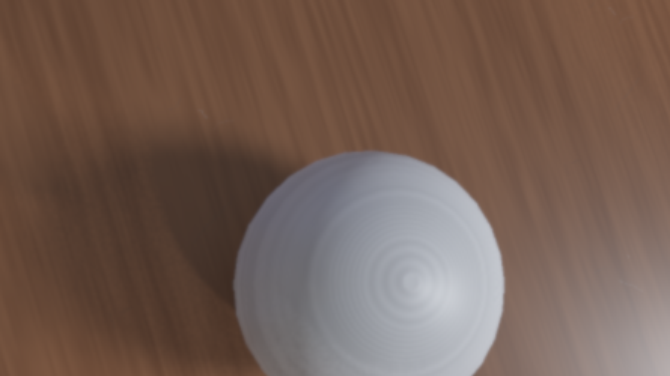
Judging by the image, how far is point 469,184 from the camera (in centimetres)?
20.6

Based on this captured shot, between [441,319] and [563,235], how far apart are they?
98 mm

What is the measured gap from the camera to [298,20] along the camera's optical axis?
20.2 cm

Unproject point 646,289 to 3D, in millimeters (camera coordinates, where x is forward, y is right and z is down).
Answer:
(213, 108, 35)

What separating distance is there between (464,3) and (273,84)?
2.87 inches

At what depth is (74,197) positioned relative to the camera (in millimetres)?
181

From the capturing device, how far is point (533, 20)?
22.0cm

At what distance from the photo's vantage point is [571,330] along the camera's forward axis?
205 millimetres

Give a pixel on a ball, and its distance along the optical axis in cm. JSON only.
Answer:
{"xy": [369, 286], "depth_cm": 12.7}

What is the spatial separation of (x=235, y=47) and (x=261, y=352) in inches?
3.85

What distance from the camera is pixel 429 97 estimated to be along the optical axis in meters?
0.208

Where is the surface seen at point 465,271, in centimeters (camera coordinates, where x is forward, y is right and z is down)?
(13.4, 2.8, 1.8)

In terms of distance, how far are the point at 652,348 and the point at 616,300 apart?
0.021m

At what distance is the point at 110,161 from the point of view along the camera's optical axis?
185 mm

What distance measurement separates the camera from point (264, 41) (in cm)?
19.9
